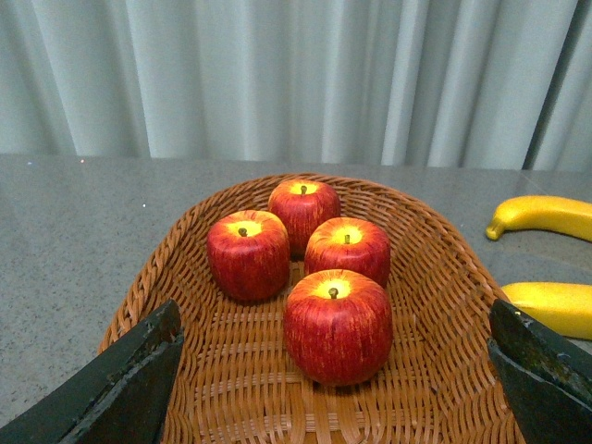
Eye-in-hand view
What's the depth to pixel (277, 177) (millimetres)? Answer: 409
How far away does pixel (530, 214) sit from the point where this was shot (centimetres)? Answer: 43.4
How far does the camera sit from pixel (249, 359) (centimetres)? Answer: 26.0
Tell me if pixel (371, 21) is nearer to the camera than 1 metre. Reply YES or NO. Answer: YES.
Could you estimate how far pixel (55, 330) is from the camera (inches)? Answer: 11.6
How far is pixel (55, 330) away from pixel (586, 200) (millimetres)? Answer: 667
